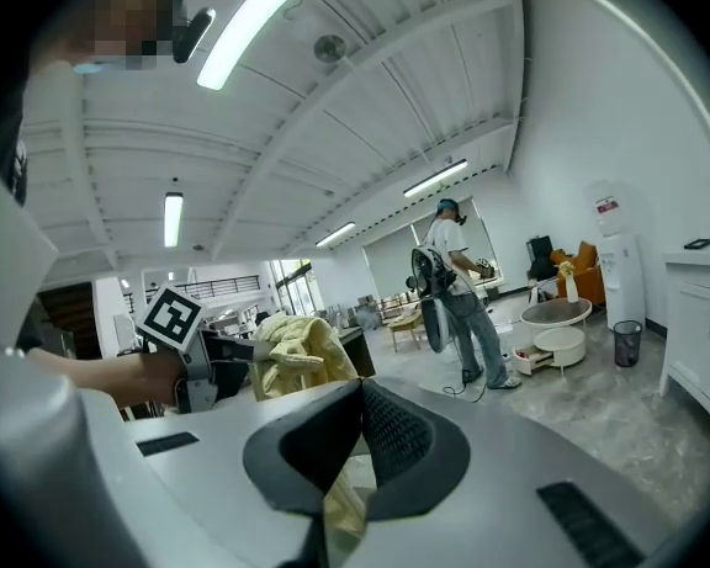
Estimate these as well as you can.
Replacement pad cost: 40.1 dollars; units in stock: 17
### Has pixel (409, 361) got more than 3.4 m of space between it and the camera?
No

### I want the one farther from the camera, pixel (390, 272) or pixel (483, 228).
Pixel (390, 272)

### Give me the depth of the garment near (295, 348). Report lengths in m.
About 0.24 m

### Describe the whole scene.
The photo looks out over a gripper's black jaws into a large room with a white beamed ceiling, strip lights and a grey marbled floor. On the left, an arm wearing a device with a black and white square marker is beside a pale yellow cloth. Further back, a person in a white top and jeans wears equipment on their back, near round tables, an orange chair, a white water dispenser and a dark waste bin.

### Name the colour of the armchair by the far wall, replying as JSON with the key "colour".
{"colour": "orange"}

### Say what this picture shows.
A fisheye view past a pair of dark gripper jaws shows a bright indoor room with a pale yellow cloth near the gripper and a person standing further back.

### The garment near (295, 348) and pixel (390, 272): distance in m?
About 4.71 m

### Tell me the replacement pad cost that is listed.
The replacement pad cost is 40.1 dollars.

